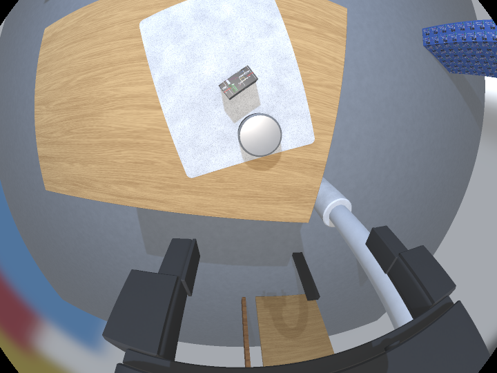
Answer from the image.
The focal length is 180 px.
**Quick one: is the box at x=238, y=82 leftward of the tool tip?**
yes

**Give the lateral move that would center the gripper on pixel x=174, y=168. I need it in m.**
That's 0.177 m to the left.

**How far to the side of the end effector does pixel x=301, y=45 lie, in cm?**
9.9 cm to the right, roughly.

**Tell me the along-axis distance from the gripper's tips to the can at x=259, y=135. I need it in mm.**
Estimated 279 mm.

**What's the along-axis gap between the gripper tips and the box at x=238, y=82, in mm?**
Still 274 mm.

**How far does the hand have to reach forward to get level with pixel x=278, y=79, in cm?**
31.9 cm along the approach axis.

